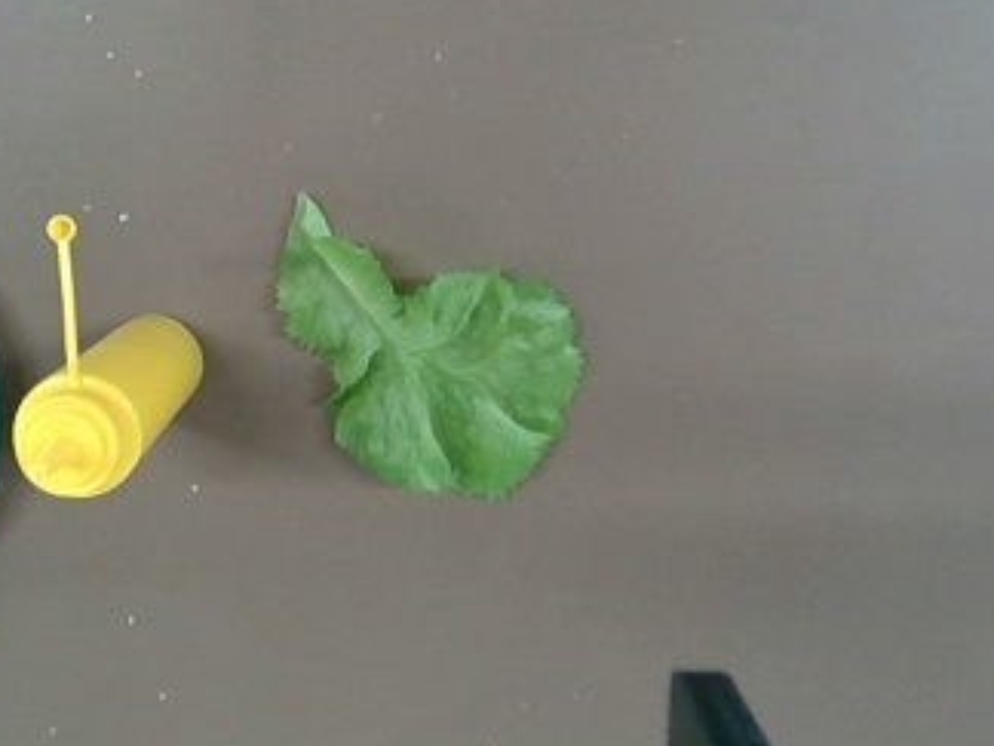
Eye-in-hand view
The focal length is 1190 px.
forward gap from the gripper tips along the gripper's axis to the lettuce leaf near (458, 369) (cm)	40
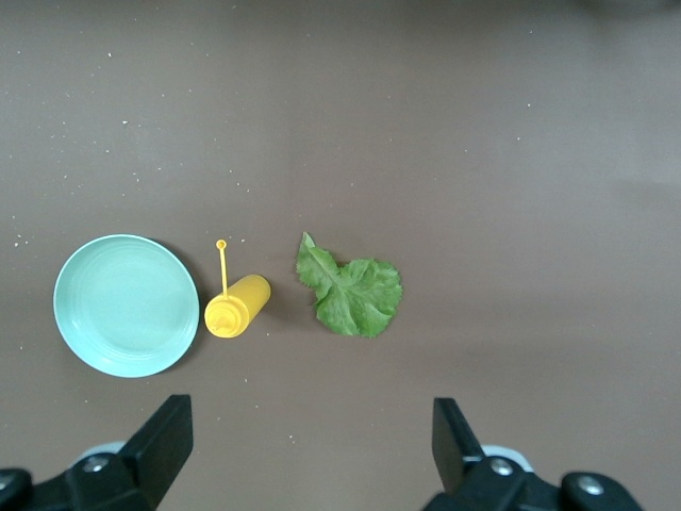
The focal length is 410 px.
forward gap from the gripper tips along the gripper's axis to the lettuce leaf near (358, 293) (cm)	40
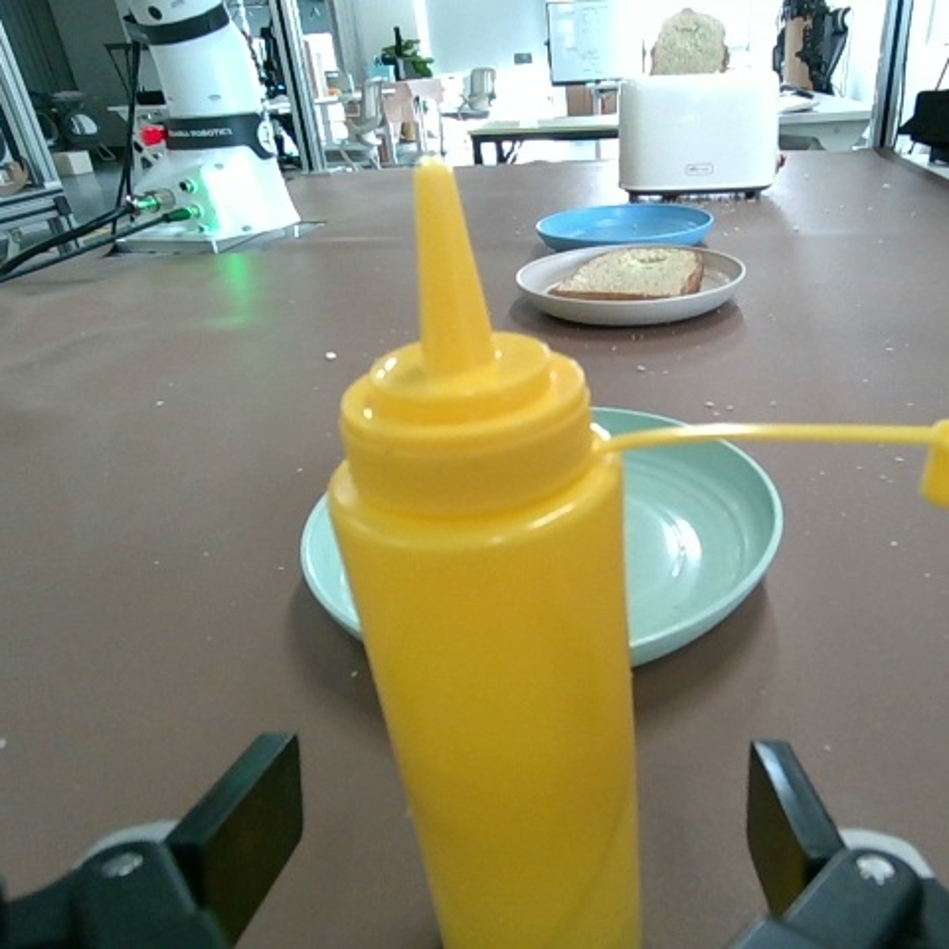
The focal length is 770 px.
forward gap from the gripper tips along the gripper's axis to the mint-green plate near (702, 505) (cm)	19
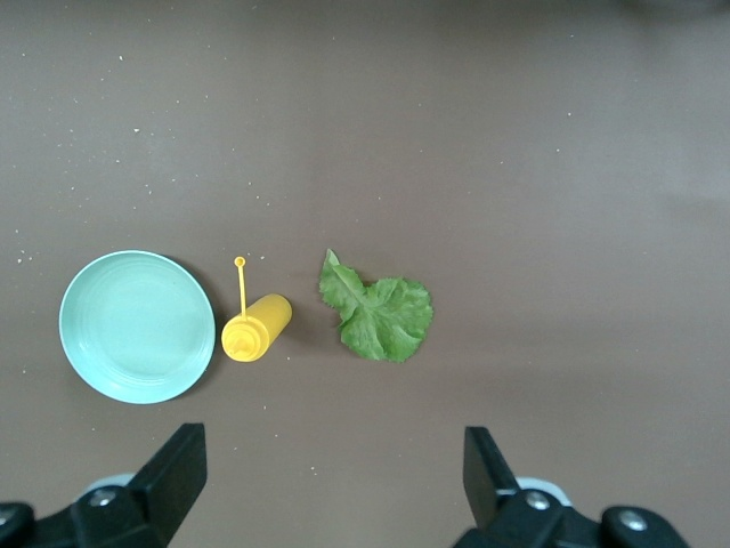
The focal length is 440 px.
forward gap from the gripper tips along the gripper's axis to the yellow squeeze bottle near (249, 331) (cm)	26
